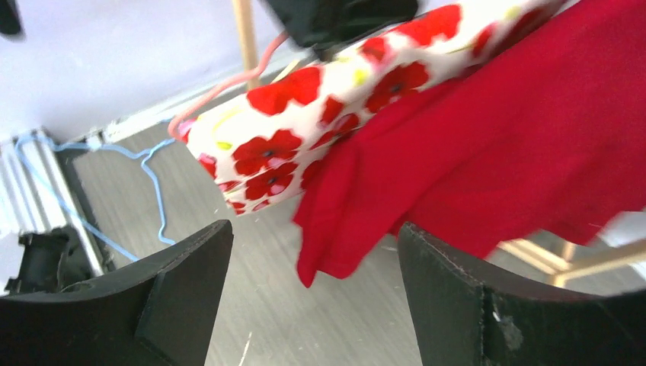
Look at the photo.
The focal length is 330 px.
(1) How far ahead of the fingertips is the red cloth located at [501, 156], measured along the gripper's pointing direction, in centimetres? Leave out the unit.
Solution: 12.0
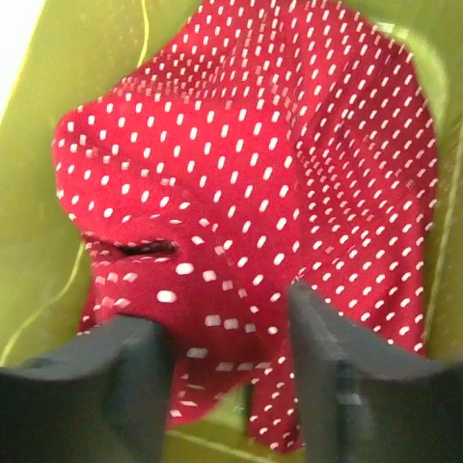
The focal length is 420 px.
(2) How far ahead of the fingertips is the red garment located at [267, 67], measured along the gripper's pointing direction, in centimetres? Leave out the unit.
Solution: 21.8
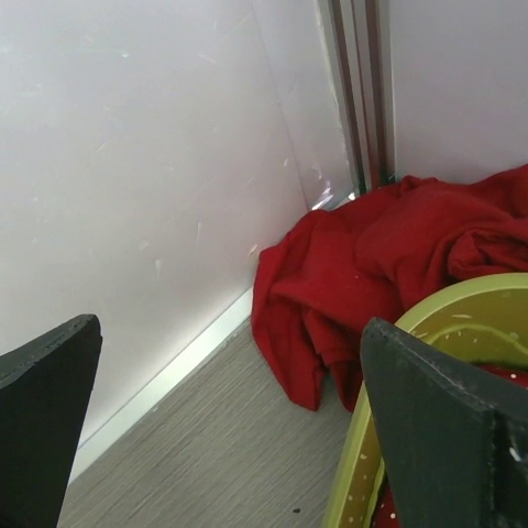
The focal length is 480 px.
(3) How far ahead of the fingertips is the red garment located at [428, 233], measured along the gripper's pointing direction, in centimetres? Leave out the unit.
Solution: 13.4
